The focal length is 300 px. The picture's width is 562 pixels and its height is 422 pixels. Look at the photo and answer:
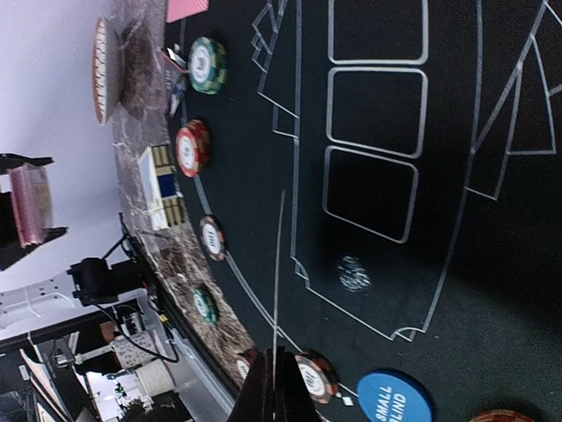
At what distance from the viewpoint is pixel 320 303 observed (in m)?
0.17

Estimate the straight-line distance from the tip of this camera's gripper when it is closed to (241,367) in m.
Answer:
0.18

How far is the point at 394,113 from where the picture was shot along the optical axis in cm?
10.5

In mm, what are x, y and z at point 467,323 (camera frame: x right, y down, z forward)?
(77, 44, 96)

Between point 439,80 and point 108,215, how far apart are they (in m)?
0.77

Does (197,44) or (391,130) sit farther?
(197,44)

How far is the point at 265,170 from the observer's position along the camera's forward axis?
17.7 cm

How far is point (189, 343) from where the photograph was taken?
0.44 metres

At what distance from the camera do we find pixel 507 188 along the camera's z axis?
7.7cm

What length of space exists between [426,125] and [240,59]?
125 millimetres

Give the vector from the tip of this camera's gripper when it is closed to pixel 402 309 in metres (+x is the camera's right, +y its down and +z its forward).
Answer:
(0.057, -0.009, 0.027)

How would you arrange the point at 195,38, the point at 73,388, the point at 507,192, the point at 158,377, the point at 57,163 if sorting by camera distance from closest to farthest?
the point at 507,192
the point at 195,38
the point at 57,163
the point at 158,377
the point at 73,388

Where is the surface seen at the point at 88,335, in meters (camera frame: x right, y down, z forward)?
(-0.868, 0.582, 1.150)

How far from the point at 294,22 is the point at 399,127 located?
7.7 cm

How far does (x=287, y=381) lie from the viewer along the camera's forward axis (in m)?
0.07

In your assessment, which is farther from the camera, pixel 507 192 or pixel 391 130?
pixel 391 130

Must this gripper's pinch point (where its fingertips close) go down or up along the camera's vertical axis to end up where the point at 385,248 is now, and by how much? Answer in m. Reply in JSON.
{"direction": "up", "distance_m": 0.036}

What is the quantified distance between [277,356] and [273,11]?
162 millimetres

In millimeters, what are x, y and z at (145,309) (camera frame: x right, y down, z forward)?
(-342, 261, 730)

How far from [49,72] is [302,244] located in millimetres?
665

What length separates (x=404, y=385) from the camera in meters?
0.12

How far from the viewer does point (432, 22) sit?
0.08 m

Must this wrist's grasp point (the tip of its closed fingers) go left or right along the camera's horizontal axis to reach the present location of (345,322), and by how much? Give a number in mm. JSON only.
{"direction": "right", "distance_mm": 39}

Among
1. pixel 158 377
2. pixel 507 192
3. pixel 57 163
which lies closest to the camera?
pixel 507 192

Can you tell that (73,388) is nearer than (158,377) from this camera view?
No

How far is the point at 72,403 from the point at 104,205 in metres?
0.78

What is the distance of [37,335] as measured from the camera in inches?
24.13
